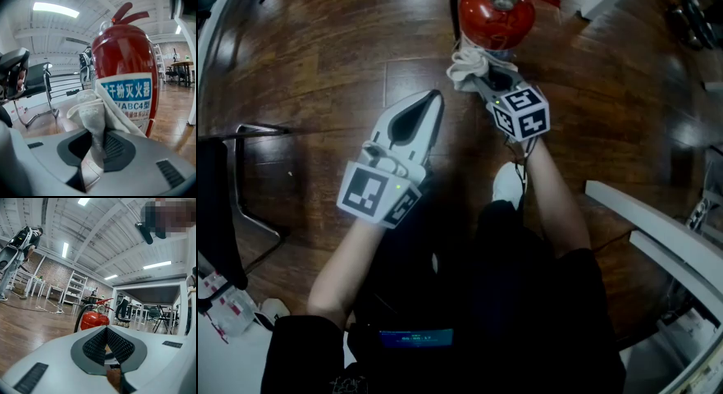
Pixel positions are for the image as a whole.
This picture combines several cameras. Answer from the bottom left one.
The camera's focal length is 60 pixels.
Looking through the camera, the spot at (68, 250) is about 3.14 metres away.
Measured from the camera, the extinguisher near (94, 318) is 0.25 metres away.
From the extinguisher near (94, 318) to the spot at (80, 286) it is 4.43 metres.
From where the picture was taken, the spot at (161, 331) is about 1.17 metres away.
From where the picture was taken, the spot at (80, 286) is about 4.43 metres away.
The spot at (145, 261) is at a depth of 2.46 metres.
In this photo, of the spot at (102, 308) and the spot at (65, 304), the one closer to the camera is the spot at (102, 308).
